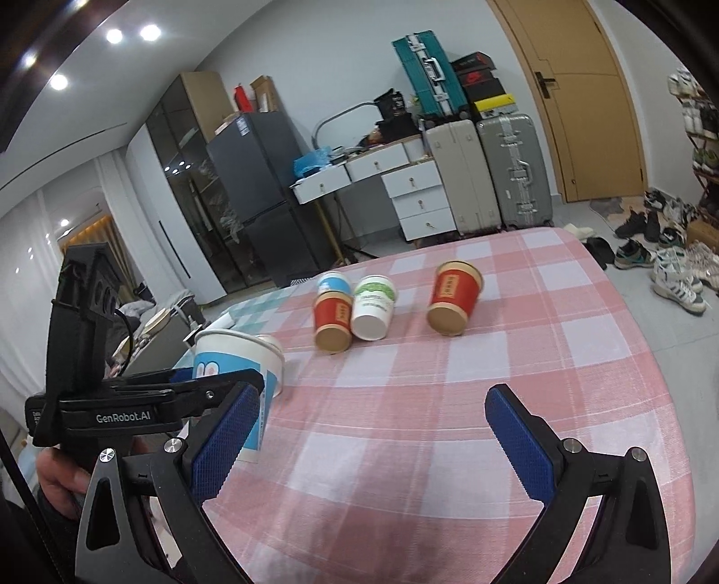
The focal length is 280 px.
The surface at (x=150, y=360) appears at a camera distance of 33.8 inches.
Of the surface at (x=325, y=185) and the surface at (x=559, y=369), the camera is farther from the surface at (x=325, y=185).
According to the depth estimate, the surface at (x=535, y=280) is 14.9 inches from the camera.
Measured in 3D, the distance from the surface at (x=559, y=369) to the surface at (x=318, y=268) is 79.9 inches.
